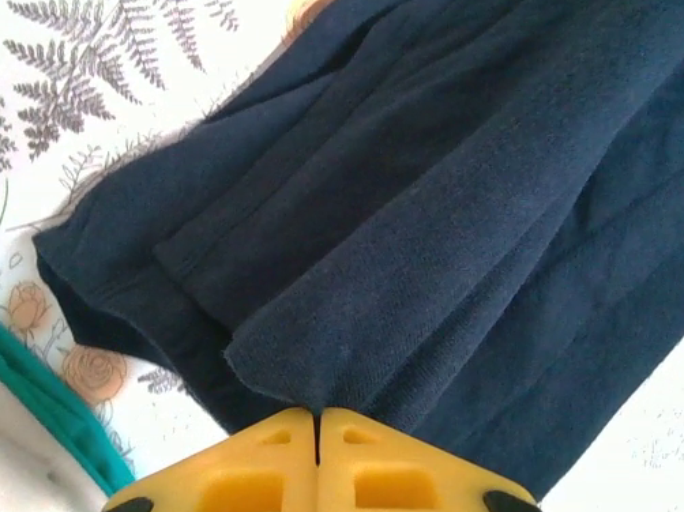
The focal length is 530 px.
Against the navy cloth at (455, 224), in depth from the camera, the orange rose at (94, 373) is farther.
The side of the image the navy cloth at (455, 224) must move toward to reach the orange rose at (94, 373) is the left.
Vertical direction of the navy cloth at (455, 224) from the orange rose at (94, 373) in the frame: up
